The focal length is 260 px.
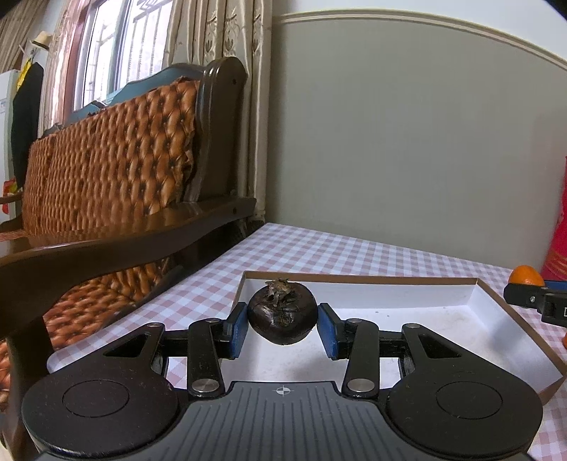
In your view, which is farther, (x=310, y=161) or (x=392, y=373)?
(x=310, y=161)

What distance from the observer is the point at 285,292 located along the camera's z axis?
5.52 inches

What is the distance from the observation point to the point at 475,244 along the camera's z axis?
0.500m

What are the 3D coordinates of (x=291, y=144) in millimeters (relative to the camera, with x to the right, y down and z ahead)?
(19, -245, 613)

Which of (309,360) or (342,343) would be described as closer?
(342,343)

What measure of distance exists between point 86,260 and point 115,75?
127.1 centimetres

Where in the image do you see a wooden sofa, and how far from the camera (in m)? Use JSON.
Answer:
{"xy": [117, 170], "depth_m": 0.573}

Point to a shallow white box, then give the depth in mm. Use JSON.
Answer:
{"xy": [418, 312], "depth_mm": 307}

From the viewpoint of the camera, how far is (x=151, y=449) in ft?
0.117

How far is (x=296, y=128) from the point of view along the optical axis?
595 mm

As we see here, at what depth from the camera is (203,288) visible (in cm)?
35.0

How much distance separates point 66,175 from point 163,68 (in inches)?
21.93

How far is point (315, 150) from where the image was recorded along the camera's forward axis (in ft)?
1.955

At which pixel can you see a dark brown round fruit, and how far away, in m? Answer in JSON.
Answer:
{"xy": [282, 312], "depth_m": 0.131}

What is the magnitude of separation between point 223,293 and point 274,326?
229 mm

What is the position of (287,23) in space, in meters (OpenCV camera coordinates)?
(0.010, -0.567, 0.504)

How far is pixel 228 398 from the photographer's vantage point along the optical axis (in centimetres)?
5.6

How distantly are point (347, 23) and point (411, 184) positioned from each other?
0.424 meters

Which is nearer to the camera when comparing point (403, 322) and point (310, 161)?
point (403, 322)

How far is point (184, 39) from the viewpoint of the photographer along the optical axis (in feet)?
1.733
